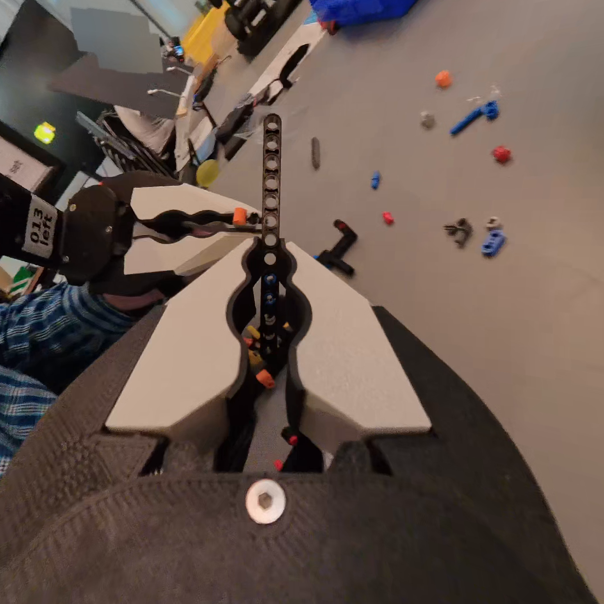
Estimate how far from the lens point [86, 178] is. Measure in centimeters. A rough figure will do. 355 cm.
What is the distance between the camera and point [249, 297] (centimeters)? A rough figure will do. 10 cm.
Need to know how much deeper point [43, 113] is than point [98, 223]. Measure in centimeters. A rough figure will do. 246 cm.
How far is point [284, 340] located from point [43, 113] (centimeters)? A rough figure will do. 383 cm.
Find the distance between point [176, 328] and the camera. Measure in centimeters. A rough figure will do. 8 cm.
